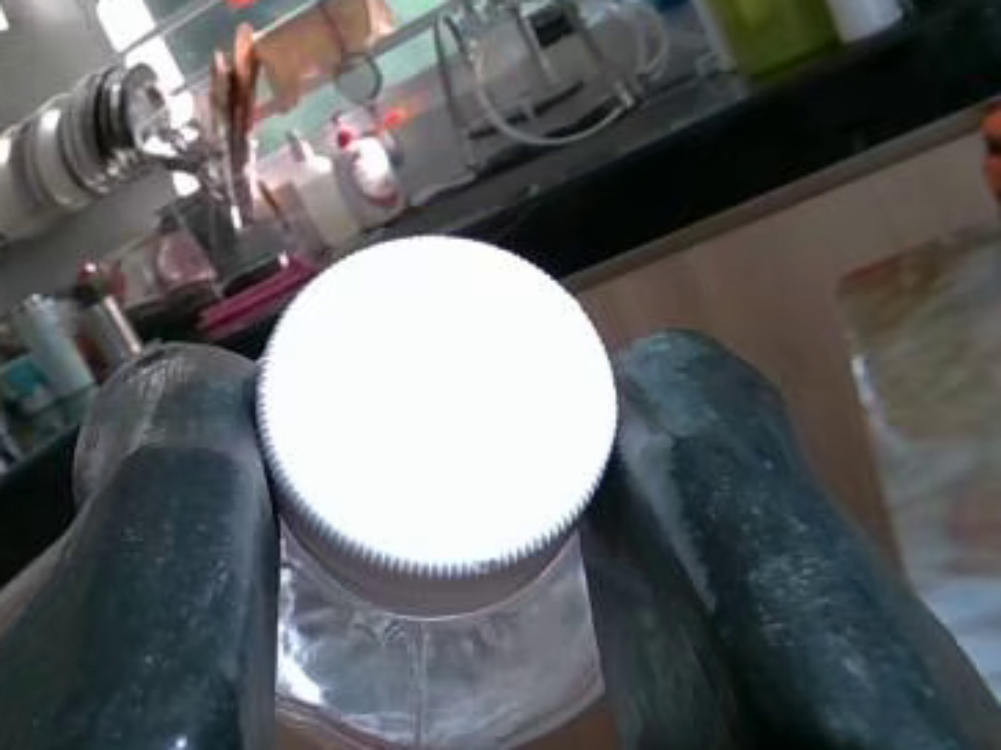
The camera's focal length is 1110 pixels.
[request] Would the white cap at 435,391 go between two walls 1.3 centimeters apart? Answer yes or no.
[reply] No.
